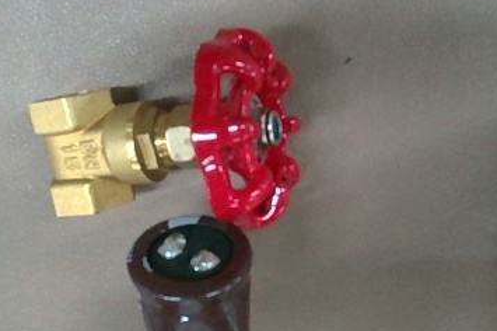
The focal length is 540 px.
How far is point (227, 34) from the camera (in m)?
0.136
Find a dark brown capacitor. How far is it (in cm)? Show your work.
Position in the image: (195, 328)
Edges: (147, 329), (249, 329)
Size in pixels = 249 - 147 = 102 px
Actual size ~ 2.6 cm
Distance from the camera = focal length * actual size / size in pixels = 540 * 2.6 / 102 = 13.8 cm
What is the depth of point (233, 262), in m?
0.128
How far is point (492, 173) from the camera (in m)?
0.168
